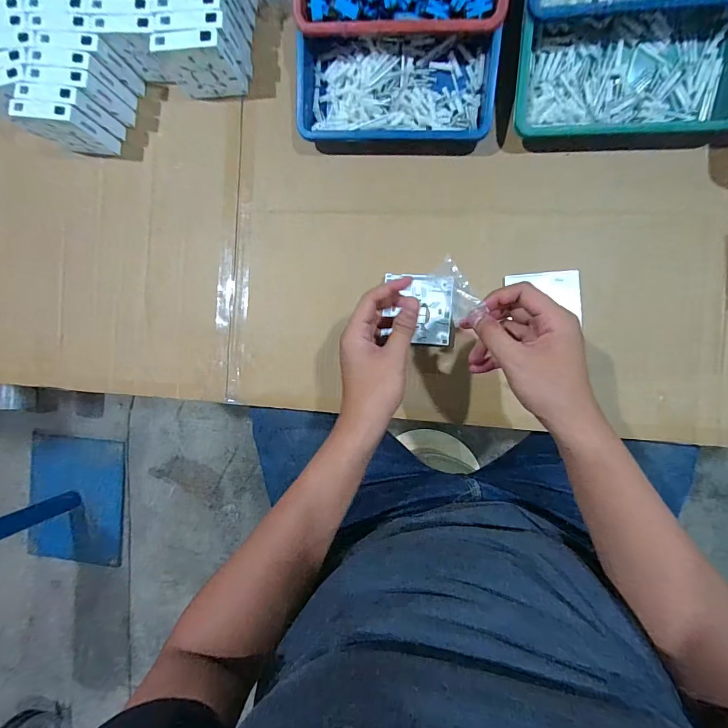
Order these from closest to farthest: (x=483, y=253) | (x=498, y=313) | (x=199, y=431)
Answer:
1. (x=498, y=313)
2. (x=483, y=253)
3. (x=199, y=431)

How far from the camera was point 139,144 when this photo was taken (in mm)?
560

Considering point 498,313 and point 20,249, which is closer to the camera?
point 498,313

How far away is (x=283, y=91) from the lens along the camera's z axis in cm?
52.7

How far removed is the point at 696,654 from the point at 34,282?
0.880 m

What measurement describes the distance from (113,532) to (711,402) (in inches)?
67.22

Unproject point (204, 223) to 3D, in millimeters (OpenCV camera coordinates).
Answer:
(-227, -200, 550)

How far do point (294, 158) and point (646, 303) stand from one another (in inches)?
18.97

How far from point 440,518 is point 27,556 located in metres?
1.803

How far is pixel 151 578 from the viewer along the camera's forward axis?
1.365 metres

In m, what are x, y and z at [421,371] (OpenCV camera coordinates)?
(0.075, 0.009, 0.503)

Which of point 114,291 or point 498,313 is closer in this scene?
point 498,313

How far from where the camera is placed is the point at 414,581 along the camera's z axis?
0.306 m

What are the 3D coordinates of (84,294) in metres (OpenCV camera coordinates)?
(-0.420, -0.104, 0.581)

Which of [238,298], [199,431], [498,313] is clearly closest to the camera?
[498,313]

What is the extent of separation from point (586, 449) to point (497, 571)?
121 millimetres

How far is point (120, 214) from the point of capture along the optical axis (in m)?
0.568

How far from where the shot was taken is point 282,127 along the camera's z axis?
0.526m

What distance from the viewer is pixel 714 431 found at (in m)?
0.456

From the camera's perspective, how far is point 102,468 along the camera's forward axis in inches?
55.44

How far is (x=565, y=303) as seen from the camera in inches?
18.55

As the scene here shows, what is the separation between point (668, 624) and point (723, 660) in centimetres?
3.3

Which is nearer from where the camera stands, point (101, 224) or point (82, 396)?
point (101, 224)
